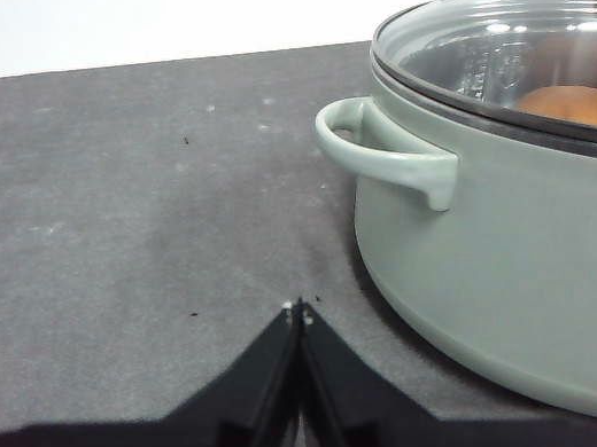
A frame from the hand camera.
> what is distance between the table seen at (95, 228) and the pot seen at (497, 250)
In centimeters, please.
29.1cm
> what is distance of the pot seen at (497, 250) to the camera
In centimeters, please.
About 20.8cm.
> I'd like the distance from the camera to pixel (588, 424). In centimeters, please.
Roughly 23.4cm from the viewpoint.
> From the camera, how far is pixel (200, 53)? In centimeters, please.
It's roughly 73.7cm from the lens.
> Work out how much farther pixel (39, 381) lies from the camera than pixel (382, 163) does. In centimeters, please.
Something like 6.3cm.
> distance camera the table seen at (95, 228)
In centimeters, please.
Its depth is about 38.7cm.
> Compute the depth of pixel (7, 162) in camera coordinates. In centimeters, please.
I'd say 48.5cm.
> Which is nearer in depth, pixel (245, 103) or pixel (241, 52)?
pixel (245, 103)
